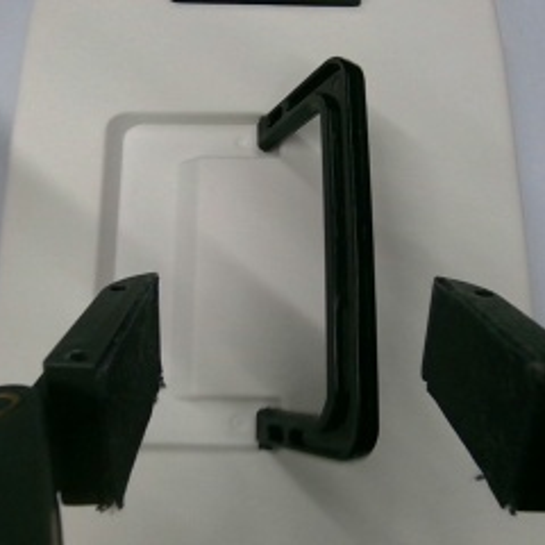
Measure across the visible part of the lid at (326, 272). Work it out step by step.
Actual size ≈ 17.5 cm
Opposite edges: (1, 272), (525, 272)
Size in pixels = 525 − 1 = 524 px
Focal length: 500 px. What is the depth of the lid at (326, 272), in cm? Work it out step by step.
Depth = focal length × actual size ÷ size in pixels = 500 × 17.5 ÷ 524 = 16.7 cm
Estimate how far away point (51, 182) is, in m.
0.168
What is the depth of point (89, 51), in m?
0.179
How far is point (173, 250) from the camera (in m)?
0.169
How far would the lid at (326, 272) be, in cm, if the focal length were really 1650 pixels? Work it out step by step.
Depth = focal length × actual size ÷ size in pixels = 1650 × 17.5 ÷ 524 = 55.1 cm
